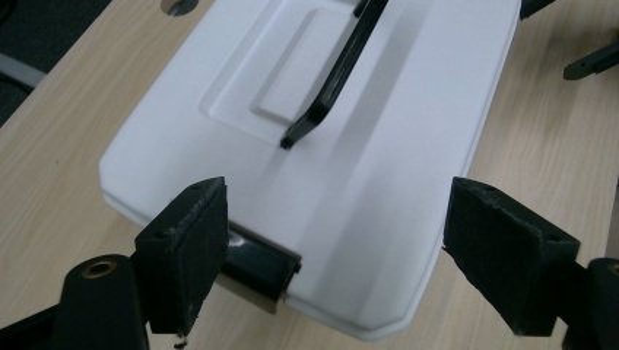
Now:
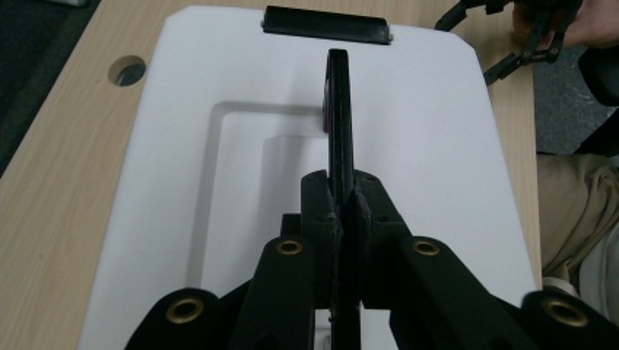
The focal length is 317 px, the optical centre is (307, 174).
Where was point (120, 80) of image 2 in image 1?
[174, 12]
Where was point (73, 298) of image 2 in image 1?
[76, 209]
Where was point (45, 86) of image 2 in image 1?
hidden
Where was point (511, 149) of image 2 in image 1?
[588, 159]
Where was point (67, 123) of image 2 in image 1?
[112, 41]
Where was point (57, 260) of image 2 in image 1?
[70, 169]
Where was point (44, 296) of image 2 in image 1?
[51, 201]
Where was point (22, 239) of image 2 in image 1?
[45, 143]
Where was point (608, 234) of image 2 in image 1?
out of view
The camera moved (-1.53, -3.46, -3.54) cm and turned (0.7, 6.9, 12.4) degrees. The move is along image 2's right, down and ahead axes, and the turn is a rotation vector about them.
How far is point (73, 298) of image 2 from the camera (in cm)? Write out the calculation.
Same point in image 1: (76, 209)
Lens distortion: small
Corrected for the turn = (76, 209) rotated by (-0.7, -6.9, -12.4) degrees = (27, 275)
Disparity in x = 27 − 73 = -46 px
Pixels from centre = 27 − 307 = -280 px
Depth = (focal length × move right − pixels from centre × move ahead) / disparity = (317 × (-1.53) − (-280) × (-3.54)) / (-46) = (-485.01 − 991.2) / (-46) = -1476.21 / (-46) = 32.1 cm
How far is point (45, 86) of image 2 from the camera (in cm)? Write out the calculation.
Same point in image 1: hidden, so can't triangulate
Depth ≈ 130.1 cm
